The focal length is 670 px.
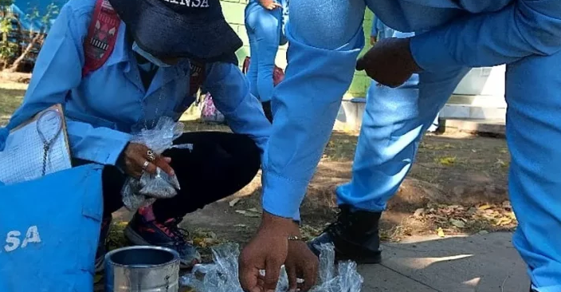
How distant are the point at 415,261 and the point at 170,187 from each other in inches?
43.9

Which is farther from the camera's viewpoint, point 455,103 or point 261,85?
point 455,103

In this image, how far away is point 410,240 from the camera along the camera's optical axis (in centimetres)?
302

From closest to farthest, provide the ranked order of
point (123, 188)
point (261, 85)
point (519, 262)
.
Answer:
point (123, 188), point (519, 262), point (261, 85)

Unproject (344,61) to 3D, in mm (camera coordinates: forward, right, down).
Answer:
(1738, 165, -216)

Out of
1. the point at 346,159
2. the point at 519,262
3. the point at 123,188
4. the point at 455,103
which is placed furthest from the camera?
the point at 455,103

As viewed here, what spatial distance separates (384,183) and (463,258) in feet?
1.83

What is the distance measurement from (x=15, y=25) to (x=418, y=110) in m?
16.1

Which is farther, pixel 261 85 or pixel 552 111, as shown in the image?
pixel 261 85

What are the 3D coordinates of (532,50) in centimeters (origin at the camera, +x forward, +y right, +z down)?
(160, 60, -23)

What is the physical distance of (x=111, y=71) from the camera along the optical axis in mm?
2221

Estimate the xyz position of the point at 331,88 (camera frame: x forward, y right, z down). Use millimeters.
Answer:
(1759, 132, -148)

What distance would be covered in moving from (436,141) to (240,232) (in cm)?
390

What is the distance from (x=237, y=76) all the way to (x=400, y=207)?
1351 mm

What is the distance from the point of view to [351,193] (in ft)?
8.43

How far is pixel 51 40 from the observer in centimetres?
216

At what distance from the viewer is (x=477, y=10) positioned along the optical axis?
1653 millimetres

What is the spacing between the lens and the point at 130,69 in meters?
2.24

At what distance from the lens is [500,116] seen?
26.9 feet

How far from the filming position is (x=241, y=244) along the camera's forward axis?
2.82 metres

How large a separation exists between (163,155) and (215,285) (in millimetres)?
460

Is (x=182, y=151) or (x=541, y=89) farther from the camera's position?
(x=182, y=151)

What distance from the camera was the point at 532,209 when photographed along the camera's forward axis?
5.48 feet
